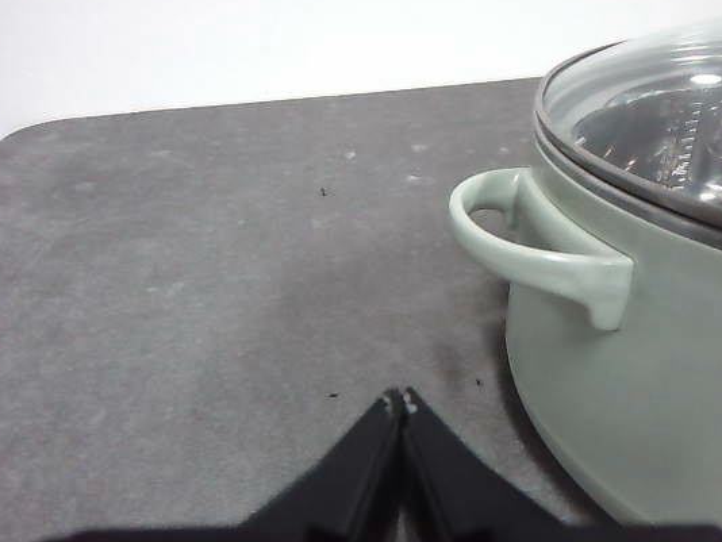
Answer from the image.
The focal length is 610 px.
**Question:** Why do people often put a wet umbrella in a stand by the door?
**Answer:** It keeps the water from dripping all over the floor.

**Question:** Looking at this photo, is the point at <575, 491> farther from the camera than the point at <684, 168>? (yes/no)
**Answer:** No.

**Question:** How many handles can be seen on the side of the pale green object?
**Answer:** One handle can be seen.

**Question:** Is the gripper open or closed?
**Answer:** It looks closed.

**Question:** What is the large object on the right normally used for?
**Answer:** It is normally used for cooking food.

